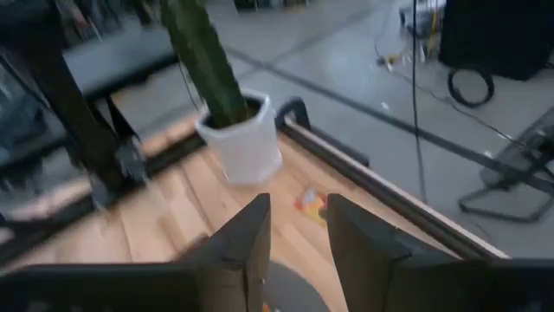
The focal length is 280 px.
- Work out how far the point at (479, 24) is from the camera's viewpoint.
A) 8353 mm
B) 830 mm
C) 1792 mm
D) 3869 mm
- C)
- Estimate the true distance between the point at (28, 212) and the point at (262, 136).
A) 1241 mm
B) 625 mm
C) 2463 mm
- B)
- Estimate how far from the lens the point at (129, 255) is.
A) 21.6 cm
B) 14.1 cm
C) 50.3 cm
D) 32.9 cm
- C)
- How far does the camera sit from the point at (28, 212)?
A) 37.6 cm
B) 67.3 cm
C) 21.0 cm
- B)
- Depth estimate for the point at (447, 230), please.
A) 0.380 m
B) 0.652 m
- A)
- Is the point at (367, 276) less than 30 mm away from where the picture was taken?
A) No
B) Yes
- A)
